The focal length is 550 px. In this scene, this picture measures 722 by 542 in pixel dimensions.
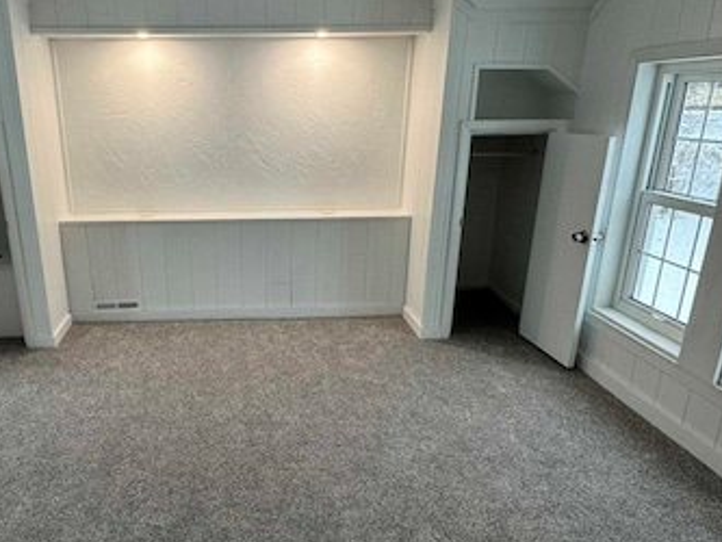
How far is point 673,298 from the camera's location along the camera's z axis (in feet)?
10.6

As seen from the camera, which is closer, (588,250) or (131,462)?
(131,462)

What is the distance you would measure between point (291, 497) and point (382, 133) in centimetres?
275

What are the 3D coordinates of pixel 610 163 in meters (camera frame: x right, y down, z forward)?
(1.28, -0.57, 3.30)

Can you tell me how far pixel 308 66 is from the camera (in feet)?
12.8

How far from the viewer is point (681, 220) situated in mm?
3169

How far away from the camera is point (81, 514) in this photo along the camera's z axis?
6.63ft

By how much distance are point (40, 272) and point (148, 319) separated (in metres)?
0.90

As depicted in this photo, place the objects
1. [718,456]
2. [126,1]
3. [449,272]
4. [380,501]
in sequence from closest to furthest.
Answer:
[380,501] → [718,456] → [126,1] → [449,272]

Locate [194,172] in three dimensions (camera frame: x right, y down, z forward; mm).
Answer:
(-1255, -720, 3906)

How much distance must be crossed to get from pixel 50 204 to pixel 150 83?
3.56 ft

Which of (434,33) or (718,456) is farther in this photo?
(434,33)

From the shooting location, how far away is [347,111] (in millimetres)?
4054

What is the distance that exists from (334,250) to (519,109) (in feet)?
5.39

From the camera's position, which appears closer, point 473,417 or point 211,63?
point 473,417

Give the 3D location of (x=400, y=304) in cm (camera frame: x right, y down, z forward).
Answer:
(24, 27, 435)

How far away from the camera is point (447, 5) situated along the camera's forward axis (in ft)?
11.4

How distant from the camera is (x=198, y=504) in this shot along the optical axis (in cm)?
216

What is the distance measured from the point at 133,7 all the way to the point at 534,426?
3.32m

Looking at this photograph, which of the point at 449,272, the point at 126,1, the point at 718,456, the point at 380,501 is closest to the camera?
the point at 380,501

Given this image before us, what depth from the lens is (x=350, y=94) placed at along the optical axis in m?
4.02

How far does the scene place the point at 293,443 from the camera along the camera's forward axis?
2.64 meters

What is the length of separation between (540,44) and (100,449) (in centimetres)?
339
